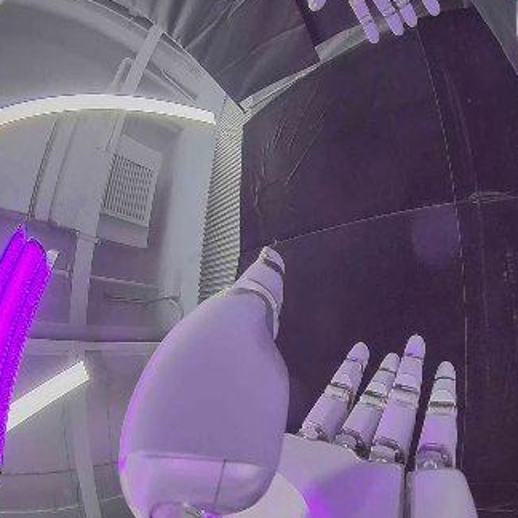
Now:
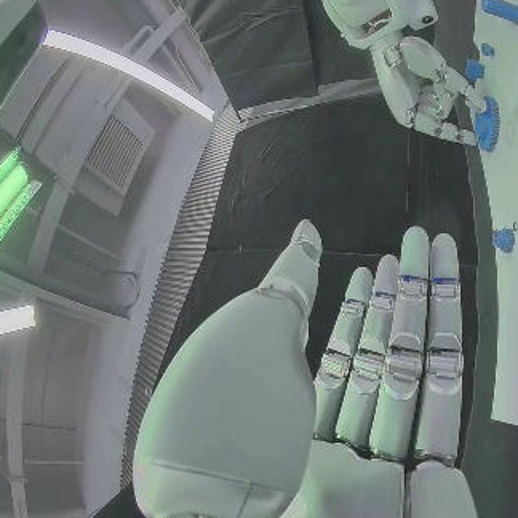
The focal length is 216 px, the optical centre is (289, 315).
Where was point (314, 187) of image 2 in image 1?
[340, 153]
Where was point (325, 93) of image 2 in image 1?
[324, 52]
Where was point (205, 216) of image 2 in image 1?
[231, 219]
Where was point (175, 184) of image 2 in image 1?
[194, 198]
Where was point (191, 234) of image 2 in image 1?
[221, 241]
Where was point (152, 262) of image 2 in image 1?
[189, 281]
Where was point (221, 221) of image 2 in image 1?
[249, 219]
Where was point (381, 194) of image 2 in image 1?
[415, 138]
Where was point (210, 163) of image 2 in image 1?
[224, 165]
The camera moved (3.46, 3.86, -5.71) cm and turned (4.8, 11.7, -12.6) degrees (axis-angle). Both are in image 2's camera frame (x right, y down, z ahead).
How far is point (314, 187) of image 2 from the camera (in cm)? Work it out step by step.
Same point in image 1: (340, 153)
Lens distortion: too large to triangulate
Depth by eye ≈ 91.6 cm
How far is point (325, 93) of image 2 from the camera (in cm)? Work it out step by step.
Same point in image 1: (324, 52)
Lens distortion: too large to triangulate
Depth by eye ≈ 108.9 cm
